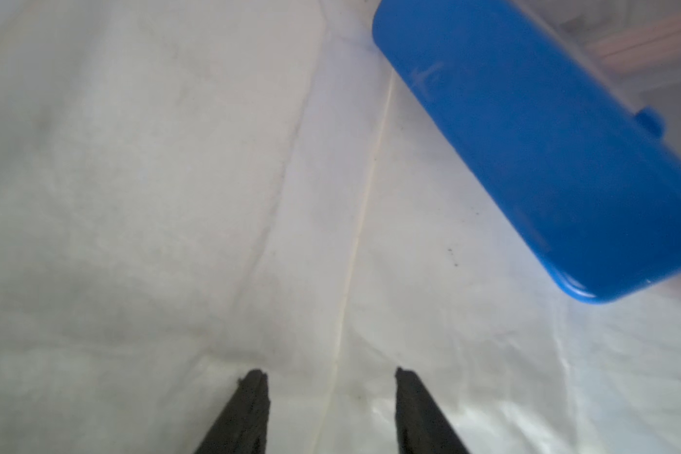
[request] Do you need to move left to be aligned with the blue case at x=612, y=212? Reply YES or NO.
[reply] NO
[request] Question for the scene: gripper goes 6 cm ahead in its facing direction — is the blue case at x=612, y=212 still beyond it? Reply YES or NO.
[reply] NO
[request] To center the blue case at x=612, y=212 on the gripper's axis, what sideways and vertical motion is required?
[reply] right: 9.4 cm, up: 3.7 cm
